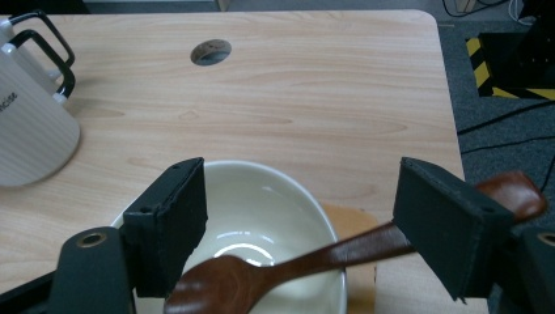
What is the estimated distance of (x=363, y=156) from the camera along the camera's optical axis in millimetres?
228

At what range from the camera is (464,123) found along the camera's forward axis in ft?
3.085

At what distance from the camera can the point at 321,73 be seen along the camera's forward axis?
288 millimetres

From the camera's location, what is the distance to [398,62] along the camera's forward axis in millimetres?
283

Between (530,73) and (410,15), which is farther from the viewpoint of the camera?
(530,73)

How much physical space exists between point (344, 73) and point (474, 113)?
0.907 metres

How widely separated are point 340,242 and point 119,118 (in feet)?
0.863

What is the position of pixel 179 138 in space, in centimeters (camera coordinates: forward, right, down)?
(26.5, -9.0, -1.7)

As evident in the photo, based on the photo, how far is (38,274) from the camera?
0.209m

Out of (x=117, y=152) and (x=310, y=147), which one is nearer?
(x=310, y=147)

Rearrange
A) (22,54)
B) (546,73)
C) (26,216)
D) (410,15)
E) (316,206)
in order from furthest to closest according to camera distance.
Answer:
(546,73) → (410,15) → (22,54) → (26,216) → (316,206)

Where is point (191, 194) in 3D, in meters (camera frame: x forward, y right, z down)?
(0.084, -0.025, 0.011)

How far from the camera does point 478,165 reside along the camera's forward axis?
85.5cm

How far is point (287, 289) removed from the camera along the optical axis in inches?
6.72

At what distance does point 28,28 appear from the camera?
427mm

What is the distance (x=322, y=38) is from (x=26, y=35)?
281 mm

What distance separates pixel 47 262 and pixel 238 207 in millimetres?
161
